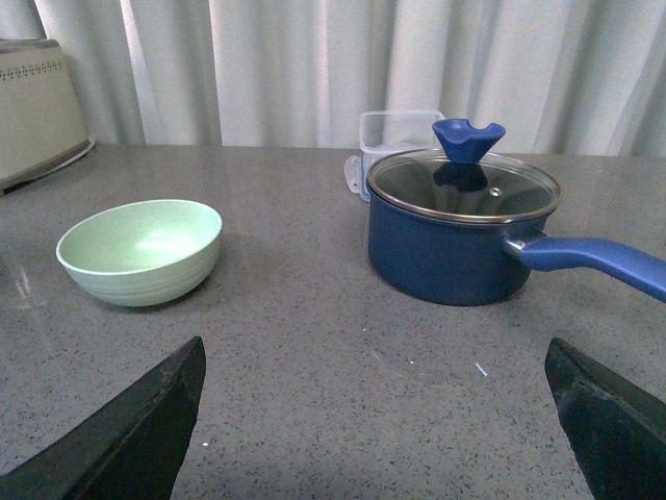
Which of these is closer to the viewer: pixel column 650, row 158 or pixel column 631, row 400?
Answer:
Going with pixel column 631, row 400.
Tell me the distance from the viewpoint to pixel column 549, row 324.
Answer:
The depth is 34.1 cm.
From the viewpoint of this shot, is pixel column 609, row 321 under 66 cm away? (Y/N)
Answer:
Y
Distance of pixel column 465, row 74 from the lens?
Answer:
About 69.7 cm from the camera.
